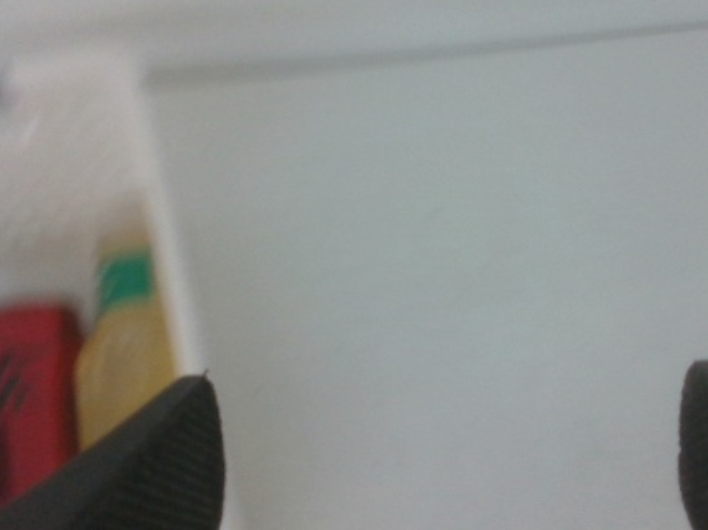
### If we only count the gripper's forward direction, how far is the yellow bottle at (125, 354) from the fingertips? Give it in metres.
about 0.241 m

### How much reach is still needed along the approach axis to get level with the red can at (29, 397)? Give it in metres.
about 0.220 m

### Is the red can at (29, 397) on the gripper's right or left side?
left

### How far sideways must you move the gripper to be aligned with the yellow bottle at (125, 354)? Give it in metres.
left by 0.159 m

